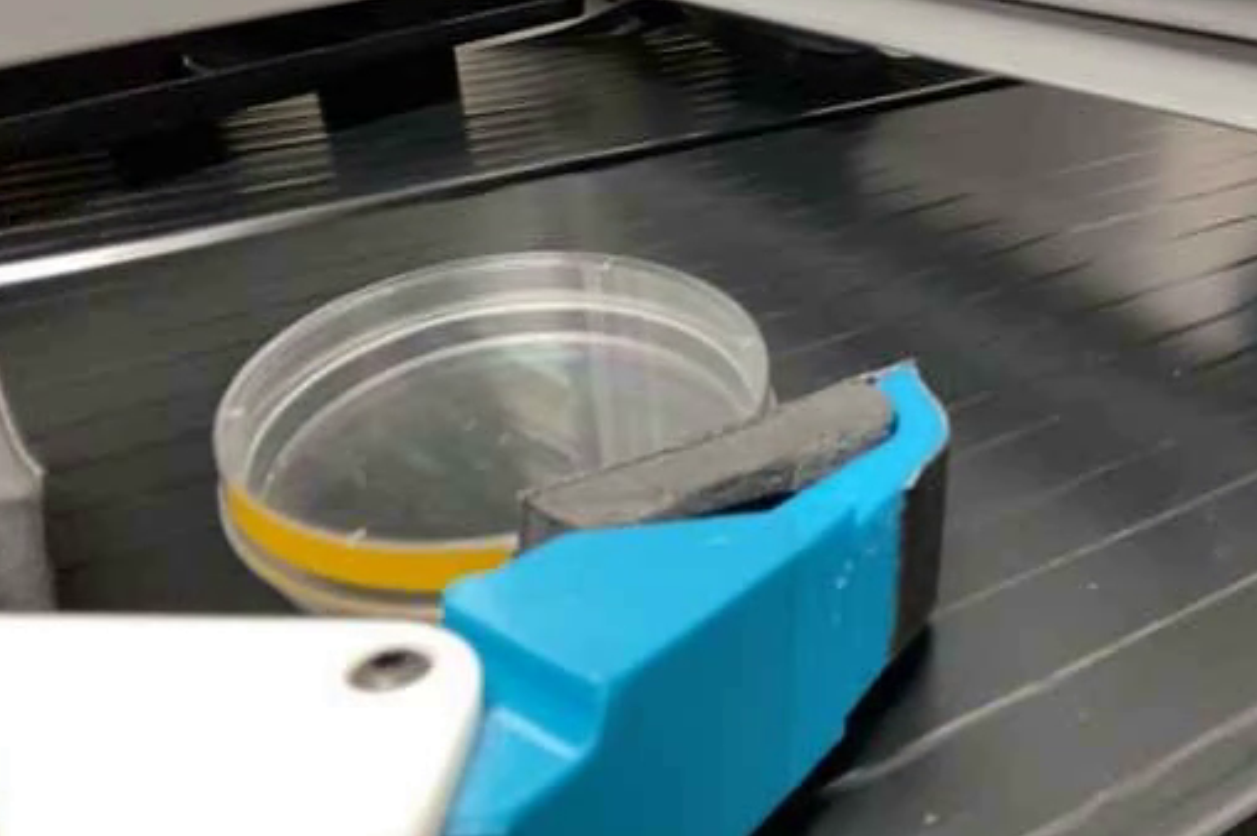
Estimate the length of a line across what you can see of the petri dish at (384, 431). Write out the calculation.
Actual size ≈ 9.8 cm
Opposite edges: (236, 548), (680, 273)
Apparent size = √((680 - 236)² + (548 - 273)²) = 522 px
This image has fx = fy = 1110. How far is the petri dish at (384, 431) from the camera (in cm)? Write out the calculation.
Depth = focal length · actual size / apparent size = 1110 · 9.8 / 522 = 20.8 cm
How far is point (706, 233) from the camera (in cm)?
30.2
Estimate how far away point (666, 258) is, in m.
0.290
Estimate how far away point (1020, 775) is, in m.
0.145
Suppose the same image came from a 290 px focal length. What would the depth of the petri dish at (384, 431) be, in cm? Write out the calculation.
Depth = focal length · actual size / apparent size = 290 · 9.8 / 522 = 5.4 cm
